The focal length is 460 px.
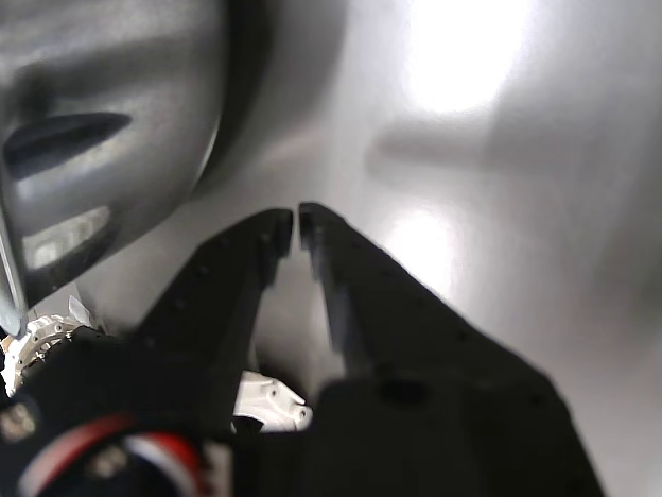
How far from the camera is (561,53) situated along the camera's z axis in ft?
0.301

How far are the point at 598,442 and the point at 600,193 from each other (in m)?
0.102

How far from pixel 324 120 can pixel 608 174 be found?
0.088m

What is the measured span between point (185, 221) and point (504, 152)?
147 mm

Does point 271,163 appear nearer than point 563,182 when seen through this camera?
No

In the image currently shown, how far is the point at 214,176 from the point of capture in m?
0.180

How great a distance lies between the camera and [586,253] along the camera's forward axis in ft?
0.372

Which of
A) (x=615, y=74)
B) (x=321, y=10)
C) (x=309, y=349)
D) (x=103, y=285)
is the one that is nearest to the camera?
(x=615, y=74)

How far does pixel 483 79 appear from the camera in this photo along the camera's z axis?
0.107m

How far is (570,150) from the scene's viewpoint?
0.103 meters

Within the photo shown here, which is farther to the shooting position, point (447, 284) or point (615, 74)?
point (447, 284)

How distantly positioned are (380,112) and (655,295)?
10.0 centimetres

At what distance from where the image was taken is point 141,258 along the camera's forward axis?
248 millimetres

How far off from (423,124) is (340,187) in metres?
0.038

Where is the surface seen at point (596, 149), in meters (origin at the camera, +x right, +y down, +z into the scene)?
(0.068, -0.026, 0.098)

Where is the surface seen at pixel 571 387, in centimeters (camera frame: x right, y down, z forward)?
(8.5, 4.8, 13.6)

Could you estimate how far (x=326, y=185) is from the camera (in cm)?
15.3

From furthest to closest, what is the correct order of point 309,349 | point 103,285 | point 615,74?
point 103,285, point 309,349, point 615,74

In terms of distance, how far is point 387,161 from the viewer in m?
0.136

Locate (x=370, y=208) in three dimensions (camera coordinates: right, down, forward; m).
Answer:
(0.013, -0.013, 0.147)

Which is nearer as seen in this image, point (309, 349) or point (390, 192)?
point (390, 192)

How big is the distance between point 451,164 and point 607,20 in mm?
64

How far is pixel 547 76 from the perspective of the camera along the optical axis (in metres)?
0.097
